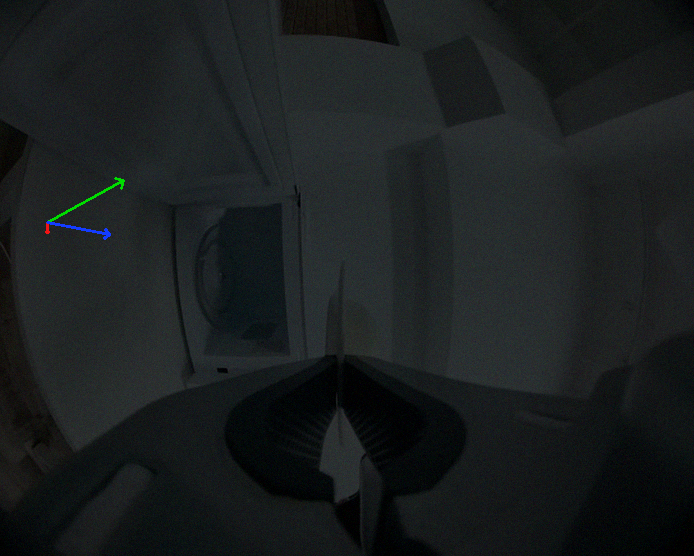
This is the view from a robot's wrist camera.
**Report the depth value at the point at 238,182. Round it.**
Approx. 9in

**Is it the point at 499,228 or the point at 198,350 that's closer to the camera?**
The point at 198,350

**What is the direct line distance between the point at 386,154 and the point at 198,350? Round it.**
Approx. 34in

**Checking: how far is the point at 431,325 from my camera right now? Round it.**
Approx. 29in

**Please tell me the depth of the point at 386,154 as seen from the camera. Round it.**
Approx. 27in

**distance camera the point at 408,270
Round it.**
Approx. 29in

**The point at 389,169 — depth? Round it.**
Approx. 27in

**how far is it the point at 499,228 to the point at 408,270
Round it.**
Approx. 16in

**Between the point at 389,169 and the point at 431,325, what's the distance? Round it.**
Approx. 26in

